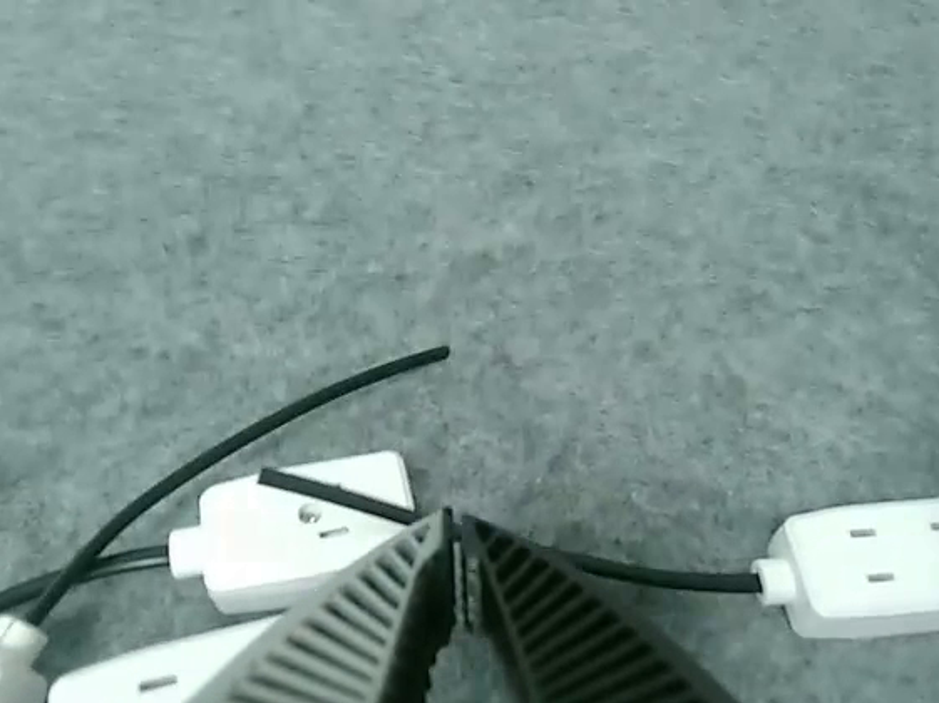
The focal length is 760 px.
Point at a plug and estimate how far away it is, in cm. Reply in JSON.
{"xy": [887, 568], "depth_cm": 17.5}
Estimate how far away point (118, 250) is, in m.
0.231
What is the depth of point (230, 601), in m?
0.167
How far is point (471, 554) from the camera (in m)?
0.116
